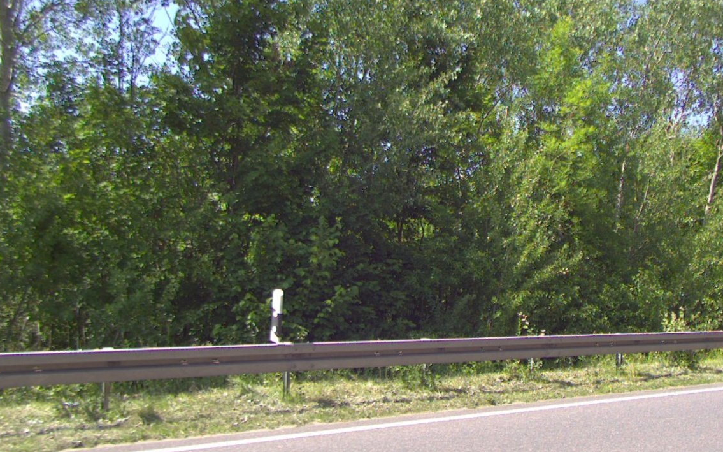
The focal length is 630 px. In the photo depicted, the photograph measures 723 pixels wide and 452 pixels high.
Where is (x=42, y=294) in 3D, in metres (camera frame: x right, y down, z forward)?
(-5.08, 1.06, 10.07)

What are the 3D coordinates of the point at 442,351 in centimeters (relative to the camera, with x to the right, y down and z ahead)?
(105, 156, 801)

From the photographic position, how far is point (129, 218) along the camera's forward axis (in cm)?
980

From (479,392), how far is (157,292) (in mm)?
5679

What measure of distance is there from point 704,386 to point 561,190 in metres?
5.98

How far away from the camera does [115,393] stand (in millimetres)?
7592

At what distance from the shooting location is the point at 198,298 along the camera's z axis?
1085 centimetres

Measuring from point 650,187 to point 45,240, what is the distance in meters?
14.4

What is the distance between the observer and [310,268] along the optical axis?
1020 cm

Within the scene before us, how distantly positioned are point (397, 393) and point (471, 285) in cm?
536

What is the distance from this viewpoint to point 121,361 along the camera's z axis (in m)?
6.13

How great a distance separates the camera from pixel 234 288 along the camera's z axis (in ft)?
33.4

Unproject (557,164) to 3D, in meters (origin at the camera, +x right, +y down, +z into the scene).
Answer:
(4.26, -1.27, 13.71)

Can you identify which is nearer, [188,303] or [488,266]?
[188,303]

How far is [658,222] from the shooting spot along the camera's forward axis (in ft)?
52.0

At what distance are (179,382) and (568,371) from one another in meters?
5.95

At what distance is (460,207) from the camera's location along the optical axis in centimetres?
1503

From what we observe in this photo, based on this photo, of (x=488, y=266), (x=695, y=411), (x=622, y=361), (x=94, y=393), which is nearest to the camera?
(x=94, y=393)

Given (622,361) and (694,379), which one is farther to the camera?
(622,361)

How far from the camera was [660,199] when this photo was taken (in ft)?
58.2

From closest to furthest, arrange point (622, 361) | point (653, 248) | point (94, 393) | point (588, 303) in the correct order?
point (94, 393)
point (622, 361)
point (588, 303)
point (653, 248)

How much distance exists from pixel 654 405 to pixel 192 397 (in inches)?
218

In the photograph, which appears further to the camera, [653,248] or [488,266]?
[653,248]
